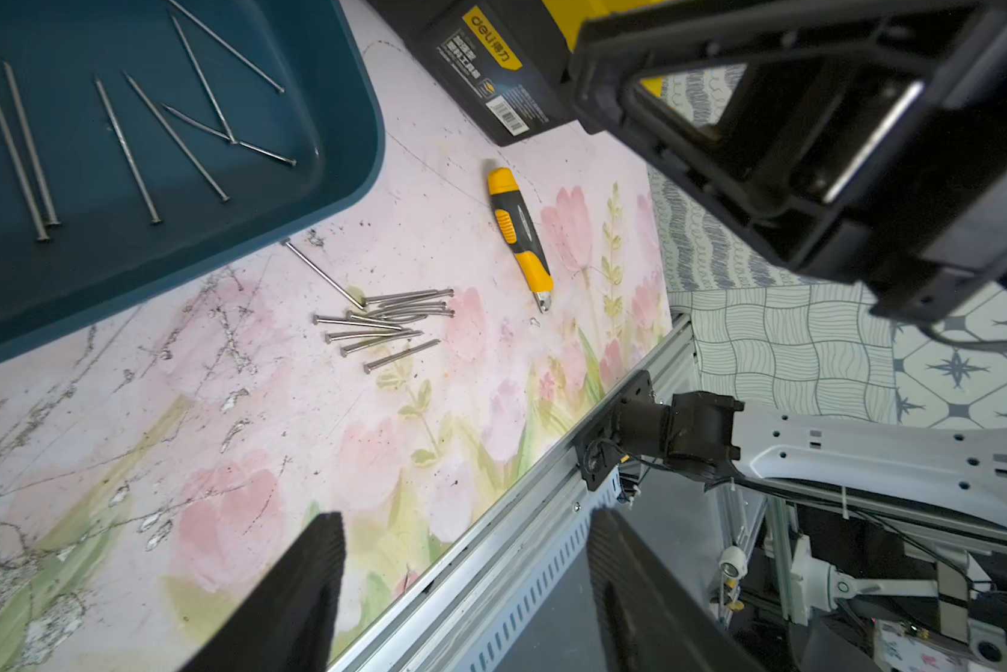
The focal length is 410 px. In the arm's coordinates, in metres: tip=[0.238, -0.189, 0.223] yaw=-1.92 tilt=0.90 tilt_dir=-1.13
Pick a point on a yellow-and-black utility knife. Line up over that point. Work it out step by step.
Yellow-and-black utility knife: at (522, 233)
Spot straight below the gripper: (242, 425)
Error right in the image ≈ 0.238 m
Error up in the image ≈ 0.155 m
Image right, in the arm's axes = (cos(yaw), sin(yaw)) = (cos(-1.92), sin(-1.92)) = (-0.342, -0.940)
Image up, in the arm's axes = (-sin(yaw), cos(yaw)) = (0.940, -0.342)
Move = error right × image right + error up × image up = 0.238 × (-0.342, -0.940) + 0.155 × (0.940, -0.342) = (0.064, -0.277) m
Target = tip + move = (0.238, -0.189) + (0.064, -0.277) = (0.302, -0.466) m
Length of the move = √(0.064² + (-0.277)²) = 0.284 m
Lined up before the move (within 0.02 m)? 0.284 ≥ 0.02, so no
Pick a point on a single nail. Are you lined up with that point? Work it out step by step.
Single nail: at (321, 273)
Spot straight below the gripper: (242, 425)
Error right in the image ≈ 0.043 m
Error up in the image ≈ 0.093 m
Image right, in the arm's axes = (cos(yaw), sin(yaw)) = (cos(-1.92), sin(-1.92)) = (-0.342, -0.940)
Image up, in the arm's axes = (-sin(yaw), cos(yaw)) = (0.940, -0.342)
Move = error right × image right + error up × image up = 0.043 × (-0.342, -0.940) + 0.093 × (0.940, -0.342) = (0.073, -0.072) m
Target = tip + move = (0.238, -0.189) + (0.073, -0.072) = (0.311, -0.261) m
Length of the move = √(0.073² + (-0.072)²) = 0.103 m
Lined up (within 0.02 m)? 0.103 ≥ 0.02, so no
